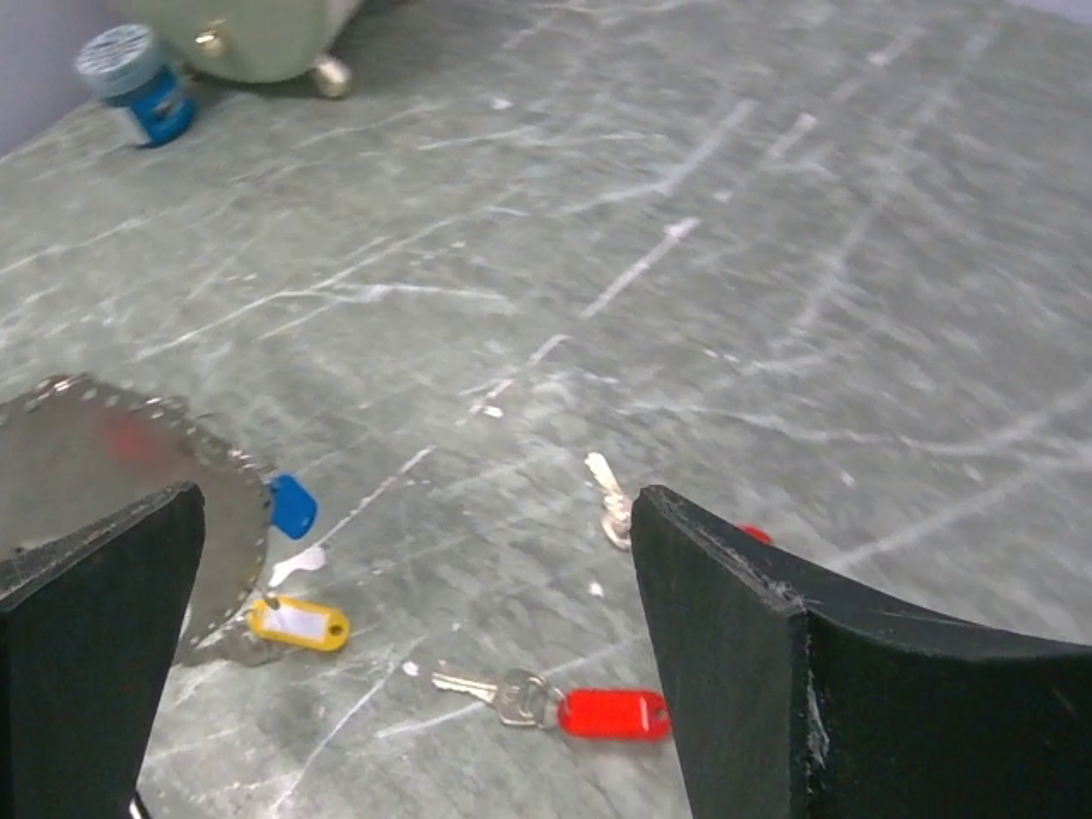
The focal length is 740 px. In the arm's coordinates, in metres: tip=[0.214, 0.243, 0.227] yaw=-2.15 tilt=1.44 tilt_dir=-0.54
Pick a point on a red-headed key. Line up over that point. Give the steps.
Red-headed key: pixel (599, 712)
Going straight down, the gripper lands at: (541, 705)
Gap right in the picture ≈ 0.026 m
Gap up in the picture ≈ -0.005 m
Picture right, in the arm's axes = (cos(yaw), sin(yaw)) = (cos(-2.15), sin(-2.15)) = (-0.547, -0.837)
Picture up, in the arm's axes = (-sin(yaw), cos(yaw)) = (0.837, -0.547)
Move = gap right * picture right + gap up * picture up = 0.026 * (-0.547, -0.837) + (-0.005) * (0.837, -0.547) = (-0.018, -0.019) m
Target = tip + move = (0.214, 0.243) + (-0.018, -0.019) = (0.196, 0.224) m
Length of the move = sqrt((-0.018)^2 + (-0.019)^2) = 0.026 m
Lined up before moving (within 0.02 m)? 0.026 >= 0.02, so no
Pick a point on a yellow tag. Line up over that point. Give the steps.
Yellow tag: pixel (302, 623)
Going straight down, the gripper lands at: (541, 705)
Gap right in the picture ≈ -0.113 m
Gap up in the picture ≈ 0.040 m
Picture right, in the arm's axes = (cos(yaw), sin(yaw)) = (cos(-2.15), sin(-2.15)) = (-0.547, -0.837)
Picture up, in the arm's axes = (-sin(yaw), cos(yaw)) = (0.837, -0.547)
Move = gap right * picture right + gap up * picture up = -0.113 * (-0.547, -0.837) + 0.040 * (0.837, -0.547) = (0.095, 0.073) m
Target = tip + move = (0.214, 0.243) + (0.095, 0.073) = (0.309, 0.316) m
Length of the move = sqrt(0.095^2 + 0.073^2) = 0.120 m
Lined up before moving (within 0.02 m)? 0.120 >= 0.02, so no
